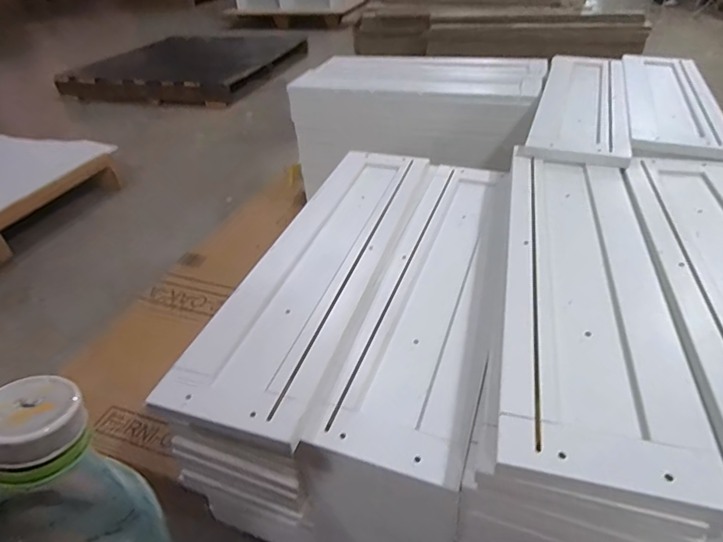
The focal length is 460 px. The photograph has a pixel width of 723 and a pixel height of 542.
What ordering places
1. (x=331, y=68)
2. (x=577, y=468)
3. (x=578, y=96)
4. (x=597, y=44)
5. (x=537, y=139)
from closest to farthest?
(x=577, y=468), (x=537, y=139), (x=578, y=96), (x=331, y=68), (x=597, y=44)

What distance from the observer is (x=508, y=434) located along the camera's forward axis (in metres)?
0.33

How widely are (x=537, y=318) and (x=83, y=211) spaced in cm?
152.0

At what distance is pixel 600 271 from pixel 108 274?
3.766 feet

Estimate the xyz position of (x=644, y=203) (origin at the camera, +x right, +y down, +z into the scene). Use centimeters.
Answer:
(35.0, -8.3, 56.9)

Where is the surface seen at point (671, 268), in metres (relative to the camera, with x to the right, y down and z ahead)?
(0.313, -0.003, 0.464)

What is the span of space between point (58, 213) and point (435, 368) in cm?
150.4

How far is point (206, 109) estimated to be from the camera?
2.27 meters

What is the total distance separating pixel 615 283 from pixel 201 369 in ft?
1.33

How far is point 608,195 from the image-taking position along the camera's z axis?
23.12 inches

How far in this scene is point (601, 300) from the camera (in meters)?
0.43

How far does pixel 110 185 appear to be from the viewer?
1543mm

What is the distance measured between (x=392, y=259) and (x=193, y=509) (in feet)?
1.63

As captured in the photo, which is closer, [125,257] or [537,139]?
[537,139]

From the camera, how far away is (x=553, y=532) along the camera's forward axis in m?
0.34

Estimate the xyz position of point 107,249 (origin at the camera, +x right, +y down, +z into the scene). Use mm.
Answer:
(-684, -57, 1238)

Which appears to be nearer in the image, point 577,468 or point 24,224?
point 577,468

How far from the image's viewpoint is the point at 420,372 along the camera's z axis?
1.444ft

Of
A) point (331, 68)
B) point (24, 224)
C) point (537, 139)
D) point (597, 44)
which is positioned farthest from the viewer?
point (597, 44)

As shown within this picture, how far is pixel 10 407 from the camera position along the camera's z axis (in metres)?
0.15

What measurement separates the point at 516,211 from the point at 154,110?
86.95 inches

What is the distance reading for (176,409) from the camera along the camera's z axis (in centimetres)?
40.0
